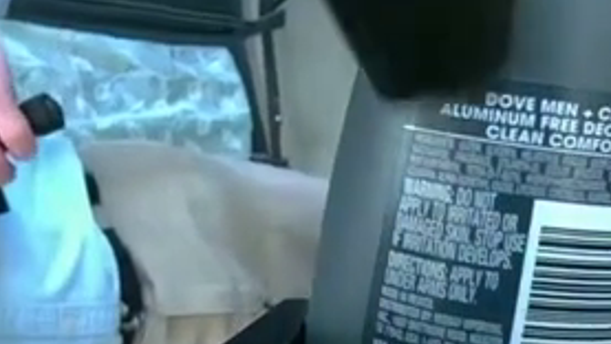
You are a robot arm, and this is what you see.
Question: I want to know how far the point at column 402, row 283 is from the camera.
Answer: 73 millimeters

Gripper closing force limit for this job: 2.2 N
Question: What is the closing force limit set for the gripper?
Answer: The gripper's closing force limit is 2.2 N.

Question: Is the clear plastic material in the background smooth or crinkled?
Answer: It looks crinkled.

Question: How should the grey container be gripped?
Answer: Gently around its sides, without squeezing hard.

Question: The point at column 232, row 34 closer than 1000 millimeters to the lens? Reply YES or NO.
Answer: NO

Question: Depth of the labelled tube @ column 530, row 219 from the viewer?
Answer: 68 millimeters

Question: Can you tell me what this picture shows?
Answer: A close view of a grey Dove Men deodorant container with a printed back label and barcode, with light-coloured fabric, clear plastic wrapping and part of a hand behind it.

